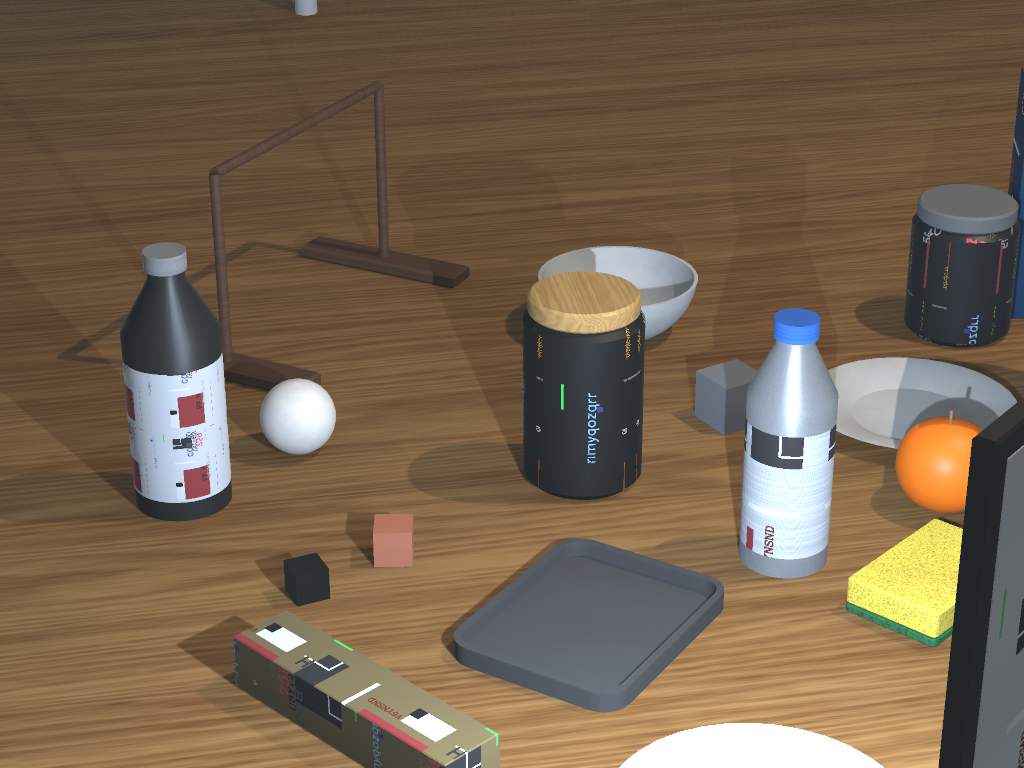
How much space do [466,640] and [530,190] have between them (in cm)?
82.5

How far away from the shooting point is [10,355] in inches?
69.25

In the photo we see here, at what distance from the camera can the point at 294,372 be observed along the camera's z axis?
66.92 inches

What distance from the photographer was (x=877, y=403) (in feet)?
5.457

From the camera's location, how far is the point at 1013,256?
174.3 cm

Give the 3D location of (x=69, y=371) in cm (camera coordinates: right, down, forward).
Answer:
(-36.2, -1.0, 173.1)

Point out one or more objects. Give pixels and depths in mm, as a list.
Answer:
- bottle (789, 453): 1393 mm
- box (355, 700): 1241 mm

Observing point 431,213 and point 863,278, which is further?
point 431,213

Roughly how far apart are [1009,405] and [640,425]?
310 mm

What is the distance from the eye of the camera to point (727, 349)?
1.764 metres

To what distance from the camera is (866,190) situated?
2.097 metres

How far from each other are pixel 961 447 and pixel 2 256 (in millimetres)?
931

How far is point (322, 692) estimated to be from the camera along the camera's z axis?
4.103 ft

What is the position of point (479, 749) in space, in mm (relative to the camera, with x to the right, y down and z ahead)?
(-18, 208, 1202)

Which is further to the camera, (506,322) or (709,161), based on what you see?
(709,161)

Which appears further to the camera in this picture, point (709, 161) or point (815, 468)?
point (709, 161)

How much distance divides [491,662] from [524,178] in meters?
0.892

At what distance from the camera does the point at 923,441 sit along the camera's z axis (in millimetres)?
1487
